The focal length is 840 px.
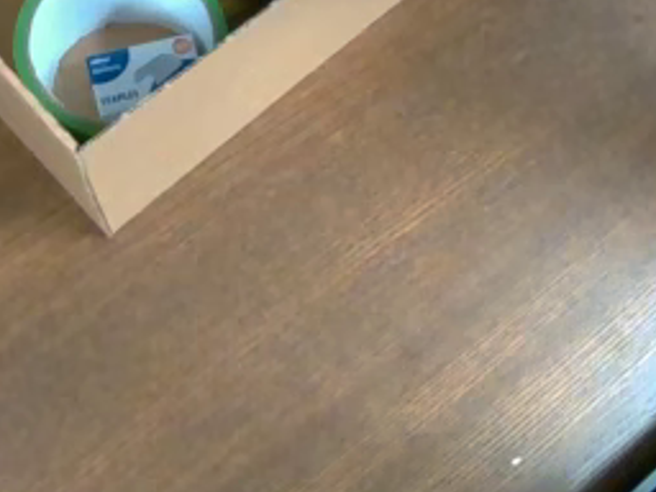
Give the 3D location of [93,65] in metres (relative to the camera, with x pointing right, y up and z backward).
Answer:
(-0.108, 0.083, -0.386)

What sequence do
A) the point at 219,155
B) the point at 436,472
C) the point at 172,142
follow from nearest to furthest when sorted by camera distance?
the point at 172,142 → the point at 436,472 → the point at 219,155

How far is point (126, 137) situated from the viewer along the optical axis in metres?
0.297

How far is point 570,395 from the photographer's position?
15.31 inches

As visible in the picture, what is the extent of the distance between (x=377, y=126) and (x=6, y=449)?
0.227m

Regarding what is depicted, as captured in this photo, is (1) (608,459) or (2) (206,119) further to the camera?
(1) (608,459)

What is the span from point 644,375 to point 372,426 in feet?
0.442

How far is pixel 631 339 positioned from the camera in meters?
0.400

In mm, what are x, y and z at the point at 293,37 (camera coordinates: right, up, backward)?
(-14, 86, -349)

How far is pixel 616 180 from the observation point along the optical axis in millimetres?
422

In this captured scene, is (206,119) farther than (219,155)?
No

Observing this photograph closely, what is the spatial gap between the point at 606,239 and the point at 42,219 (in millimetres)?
270

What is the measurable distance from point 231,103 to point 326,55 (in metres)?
0.075

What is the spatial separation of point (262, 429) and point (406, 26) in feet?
0.703

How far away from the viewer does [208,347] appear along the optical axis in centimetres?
37.4

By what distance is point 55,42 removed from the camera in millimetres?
382

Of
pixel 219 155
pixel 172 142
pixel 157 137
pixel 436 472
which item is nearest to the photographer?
pixel 157 137

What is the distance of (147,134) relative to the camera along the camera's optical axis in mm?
310

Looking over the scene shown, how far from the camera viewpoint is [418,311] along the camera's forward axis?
0.390m

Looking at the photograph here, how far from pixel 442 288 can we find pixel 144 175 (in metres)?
0.147

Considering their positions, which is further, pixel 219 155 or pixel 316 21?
pixel 219 155

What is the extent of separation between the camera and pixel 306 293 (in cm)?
38.6

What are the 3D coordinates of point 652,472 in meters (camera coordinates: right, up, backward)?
(0.151, -0.106, -0.384)
